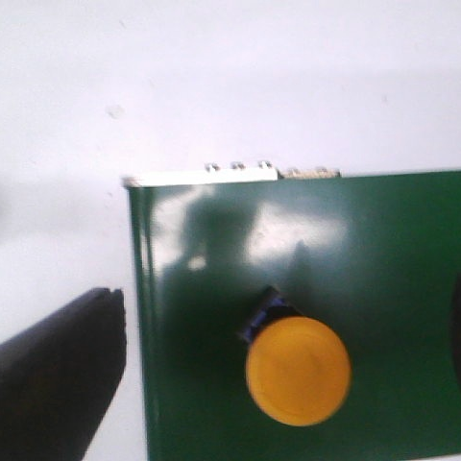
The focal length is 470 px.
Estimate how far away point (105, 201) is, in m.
0.30
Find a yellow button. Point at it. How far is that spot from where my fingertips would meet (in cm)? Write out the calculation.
Where the fingertips would meet: pixel (287, 345), depth ≈ 11.6 cm
Yellow button: pixel (298, 364), depth ≈ 16.4 cm
Ahead = object depth − fingertip depth = 16.4 − 11.6 = 4.8 cm
Right of the fingertips ≈ 0.4 cm
Down from the fingertips ≈ 2.0 cm
Distance = √(ahead² + right² + down²) = √(4.8² + 0.4² + 2.0²) = 5.2 cm
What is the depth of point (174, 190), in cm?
23.8
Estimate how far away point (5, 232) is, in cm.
29.3
